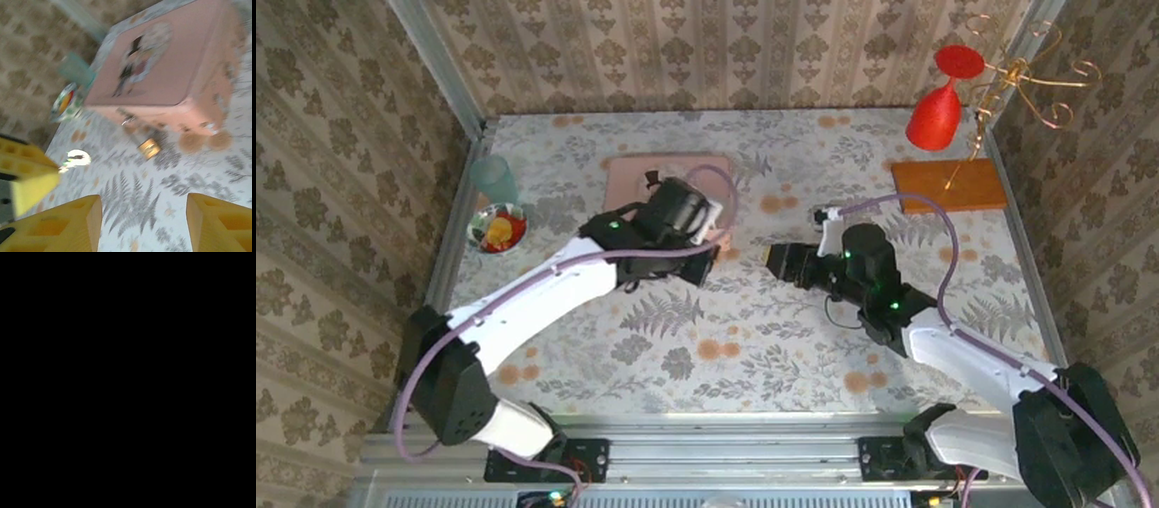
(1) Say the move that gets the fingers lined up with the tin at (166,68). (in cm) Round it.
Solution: Move 3 centimetres to the right and 3 centimetres up.
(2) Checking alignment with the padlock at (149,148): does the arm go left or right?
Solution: My answer: right.
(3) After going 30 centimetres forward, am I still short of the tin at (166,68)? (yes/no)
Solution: No.
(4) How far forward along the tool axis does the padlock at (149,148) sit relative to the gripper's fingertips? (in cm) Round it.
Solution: Close to 21 centimetres.
